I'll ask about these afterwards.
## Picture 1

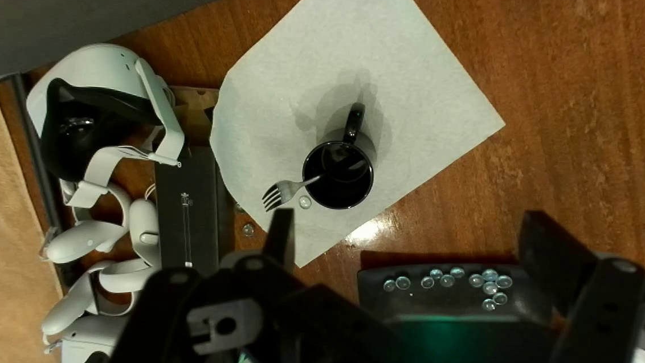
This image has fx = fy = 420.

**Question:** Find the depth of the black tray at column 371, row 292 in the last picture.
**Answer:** 601 millimetres

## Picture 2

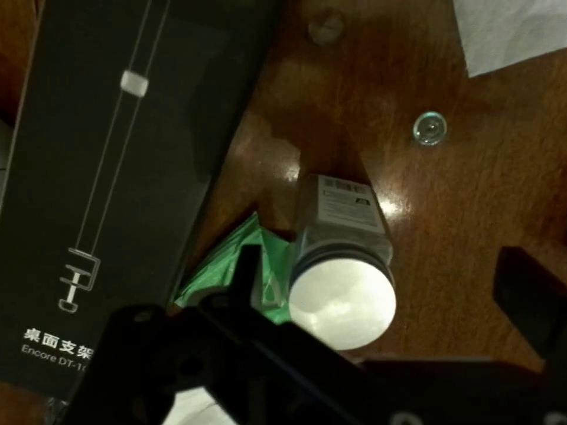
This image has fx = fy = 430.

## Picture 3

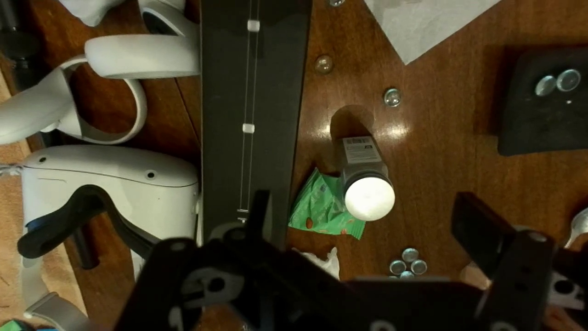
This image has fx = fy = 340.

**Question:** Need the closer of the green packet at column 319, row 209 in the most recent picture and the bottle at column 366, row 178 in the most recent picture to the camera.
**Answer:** the bottle

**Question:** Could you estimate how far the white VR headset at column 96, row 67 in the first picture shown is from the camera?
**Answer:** 517 millimetres

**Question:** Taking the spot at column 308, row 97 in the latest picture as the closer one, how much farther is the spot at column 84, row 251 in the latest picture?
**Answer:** 62 millimetres

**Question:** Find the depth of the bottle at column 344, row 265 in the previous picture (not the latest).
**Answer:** 159 millimetres

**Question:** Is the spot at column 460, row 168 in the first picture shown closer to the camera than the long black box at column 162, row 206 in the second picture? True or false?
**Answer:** false

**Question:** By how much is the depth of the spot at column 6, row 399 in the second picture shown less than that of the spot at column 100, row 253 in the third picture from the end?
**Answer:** 339 millimetres

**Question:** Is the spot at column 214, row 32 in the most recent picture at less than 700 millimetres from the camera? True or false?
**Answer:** true

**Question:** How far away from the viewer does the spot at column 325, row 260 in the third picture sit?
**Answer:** 435 millimetres

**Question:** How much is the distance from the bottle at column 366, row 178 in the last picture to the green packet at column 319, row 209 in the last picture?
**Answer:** 115 millimetres

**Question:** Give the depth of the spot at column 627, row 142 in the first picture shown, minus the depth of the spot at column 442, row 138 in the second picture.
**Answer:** 260 millimetres

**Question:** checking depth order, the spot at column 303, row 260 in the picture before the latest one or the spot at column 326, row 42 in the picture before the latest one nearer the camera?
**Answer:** the spot at column 303, row 260 in the picture before the latest one

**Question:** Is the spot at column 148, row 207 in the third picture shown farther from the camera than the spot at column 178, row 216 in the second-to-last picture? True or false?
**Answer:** true

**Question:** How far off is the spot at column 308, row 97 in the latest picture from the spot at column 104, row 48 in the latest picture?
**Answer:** 187 millimetres

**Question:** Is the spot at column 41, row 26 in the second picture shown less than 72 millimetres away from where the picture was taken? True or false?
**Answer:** false

